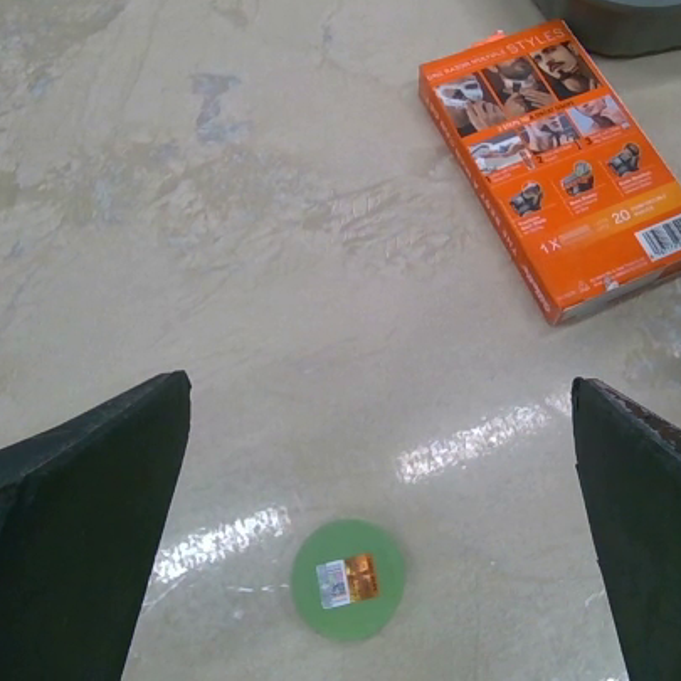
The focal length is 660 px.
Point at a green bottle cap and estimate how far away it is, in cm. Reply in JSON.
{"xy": [348, 564], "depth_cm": 29.1}
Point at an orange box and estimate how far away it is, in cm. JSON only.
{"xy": [592, 214], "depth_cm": 35.2}
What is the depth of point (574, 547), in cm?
30.6
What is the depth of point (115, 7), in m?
0.45
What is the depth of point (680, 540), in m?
0.09
